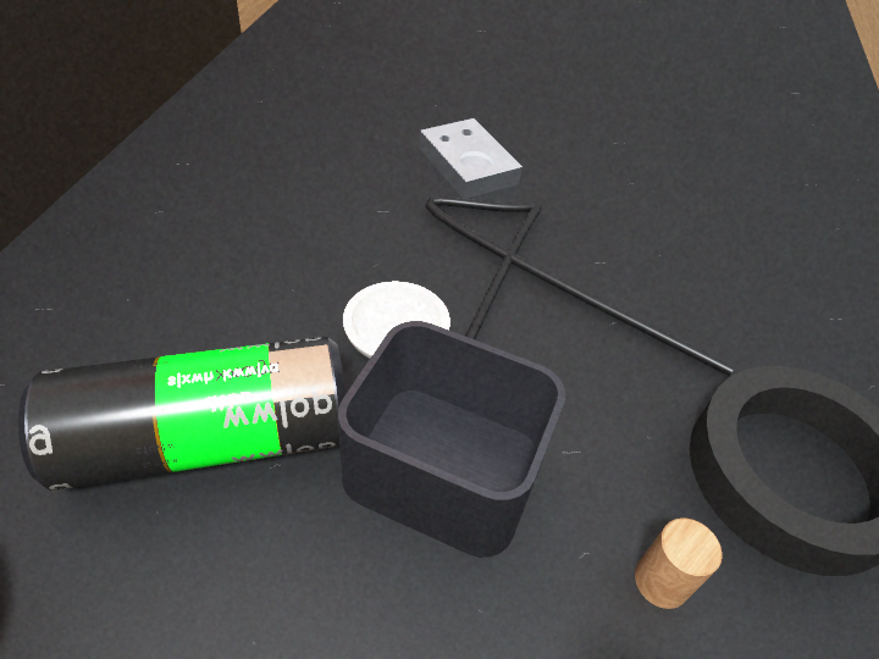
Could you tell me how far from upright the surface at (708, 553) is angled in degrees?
90°
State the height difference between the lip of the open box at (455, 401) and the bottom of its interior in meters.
0.052m
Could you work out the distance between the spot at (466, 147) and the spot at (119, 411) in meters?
0.313m
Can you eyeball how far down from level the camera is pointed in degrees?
48°
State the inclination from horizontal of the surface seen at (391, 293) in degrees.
69°
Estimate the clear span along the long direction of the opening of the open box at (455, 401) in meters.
0.080m
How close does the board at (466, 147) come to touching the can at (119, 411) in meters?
0.184m
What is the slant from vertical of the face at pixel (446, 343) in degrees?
0°
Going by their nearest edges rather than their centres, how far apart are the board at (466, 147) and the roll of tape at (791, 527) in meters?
0.213m
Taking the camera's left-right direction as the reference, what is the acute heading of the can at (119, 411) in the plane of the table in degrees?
13°
